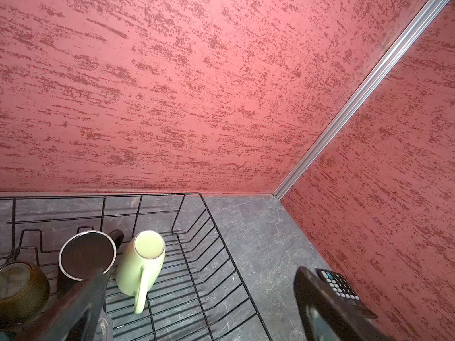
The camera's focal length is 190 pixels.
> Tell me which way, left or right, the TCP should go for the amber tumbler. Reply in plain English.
My answer: left.
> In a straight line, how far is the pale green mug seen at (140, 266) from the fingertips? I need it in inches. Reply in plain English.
The fingertips are 10.7 in from the pale green mug seen at (140, 266).
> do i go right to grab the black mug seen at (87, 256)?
no
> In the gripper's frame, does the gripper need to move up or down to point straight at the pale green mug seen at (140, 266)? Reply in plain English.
In the gripper frame, pointing straight at the pale green mug seen at (140, 266) requires the gripper to move down.
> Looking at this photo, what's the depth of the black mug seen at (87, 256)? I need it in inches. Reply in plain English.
Estimated at 11.7 in.
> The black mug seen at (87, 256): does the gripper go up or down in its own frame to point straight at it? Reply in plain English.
In gripper coordinates, pointing straight at the black mug seen at (87, 256) requires the gripper to move down.
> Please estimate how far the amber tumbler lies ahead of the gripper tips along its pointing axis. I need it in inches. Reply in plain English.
3.7 in in the pointing direction.
